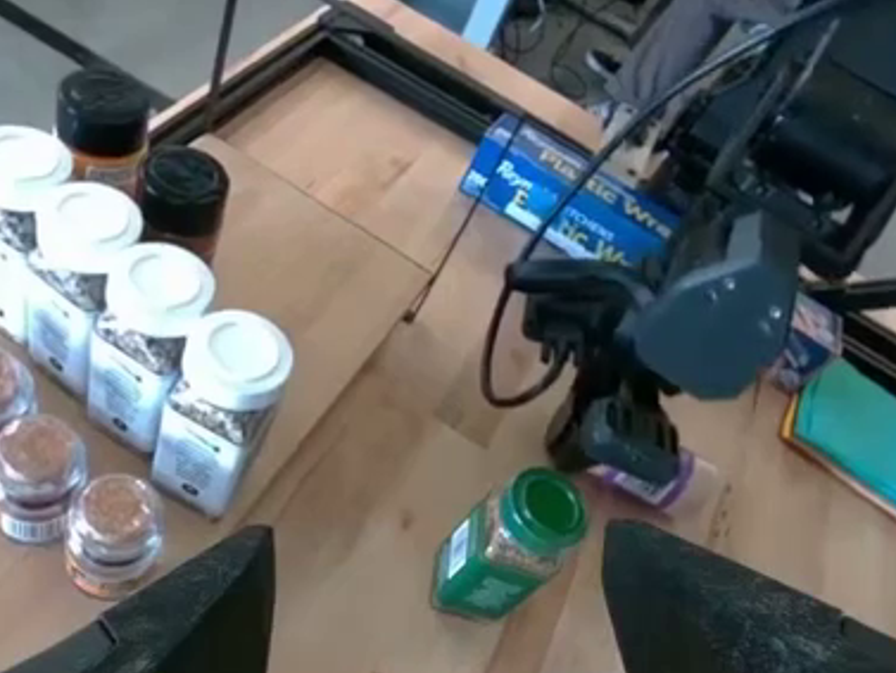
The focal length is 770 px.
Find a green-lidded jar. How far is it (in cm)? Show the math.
Pixel: (507, 548)
Opposite edges: (470, 511), (542, 583)
Size in pixels = sqrt((542 - 470)^2 + (583 - 511)^2) = 102 px
Actual size ≈ 5.4 cm
Depth = focal length * actual size / size in pixels = 770 * 5.4 / 102 = 40.8 cm
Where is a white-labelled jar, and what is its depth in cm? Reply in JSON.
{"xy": [89, 224], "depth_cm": 33.2}
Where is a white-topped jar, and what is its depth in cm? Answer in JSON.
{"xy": [158, 279], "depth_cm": 32.8}
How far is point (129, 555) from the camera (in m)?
0.323
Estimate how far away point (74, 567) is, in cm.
33.8
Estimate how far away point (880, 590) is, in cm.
57.9
